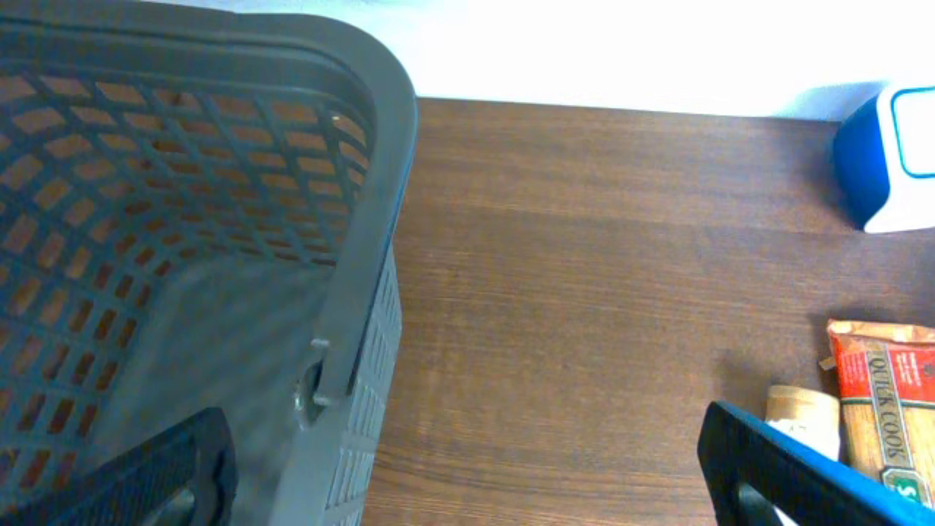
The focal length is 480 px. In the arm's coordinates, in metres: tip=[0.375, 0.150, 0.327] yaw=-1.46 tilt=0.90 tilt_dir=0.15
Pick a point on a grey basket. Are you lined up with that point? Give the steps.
Grey basket: pixel (209, 126)
Spot straight below the gripper: (485, 475)
Offset right in the image: about -0.172 m
Offset up in the image: about 0.197 m
Image right, in the arm's axes = (cos(yaw), sin(yaw)) = (cos(-1.46), sin(-1.46)) = (0.111, -0.994)
Image up, in the arm's axes = (-sin(yaw), cos(yaw)) = (0.994, 0.111)
Move = offset right * image right + offset up * image up = -0.172 * (0.111, -0.994) + 0.197 * (0.994, 0.111) = (0.177, 0.193) m
Target = tip + move = (0.375, 0.150) + (0.177, 0.193) = (0.552, 0.343) m
Length of the move = sqrt(0.177^2 + 0.193^2) = 0.262 m
Lined up (within 0.02 m)? 0.262 >= 0.02, so no
